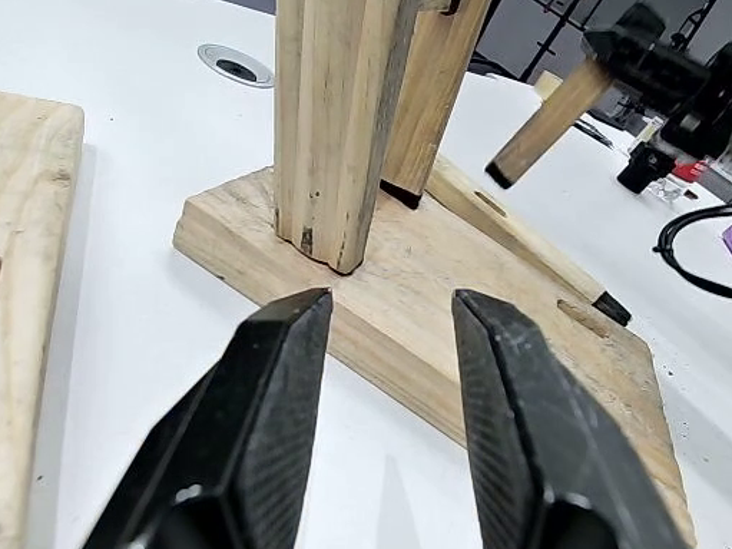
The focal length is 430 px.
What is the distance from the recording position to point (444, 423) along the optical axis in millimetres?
180

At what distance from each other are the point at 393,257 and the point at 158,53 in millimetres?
237

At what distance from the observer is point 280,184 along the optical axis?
17.6 centimetres

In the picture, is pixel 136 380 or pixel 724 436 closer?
pixel 136 380

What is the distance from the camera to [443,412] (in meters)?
0.178

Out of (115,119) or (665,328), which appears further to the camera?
(665,328)

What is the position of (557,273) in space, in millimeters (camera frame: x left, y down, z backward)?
(-133, -1, -291)

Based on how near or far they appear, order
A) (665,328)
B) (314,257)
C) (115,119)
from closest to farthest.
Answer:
(314,257) < (115,119) < (665,328)

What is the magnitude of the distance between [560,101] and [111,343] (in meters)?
0.277

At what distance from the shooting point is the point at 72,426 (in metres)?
0.137

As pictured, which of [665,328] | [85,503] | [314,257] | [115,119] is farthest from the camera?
[665,328]

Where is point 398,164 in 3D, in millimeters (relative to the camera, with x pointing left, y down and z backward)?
(-19, -64, -252)

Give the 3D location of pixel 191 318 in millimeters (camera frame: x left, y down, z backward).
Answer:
(69, 18, -179)

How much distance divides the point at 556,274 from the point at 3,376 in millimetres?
284

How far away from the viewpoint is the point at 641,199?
705 mm

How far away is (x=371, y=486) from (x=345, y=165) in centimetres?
11.7

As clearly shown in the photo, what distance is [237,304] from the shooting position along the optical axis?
0.192 meters

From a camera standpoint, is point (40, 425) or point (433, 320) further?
point (433, 320)

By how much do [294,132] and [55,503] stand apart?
134 millimetres

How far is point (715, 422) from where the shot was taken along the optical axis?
0.288m

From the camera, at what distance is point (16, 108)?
18.9 cm

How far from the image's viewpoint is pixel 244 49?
391 mm

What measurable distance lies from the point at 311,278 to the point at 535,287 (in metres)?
0.146
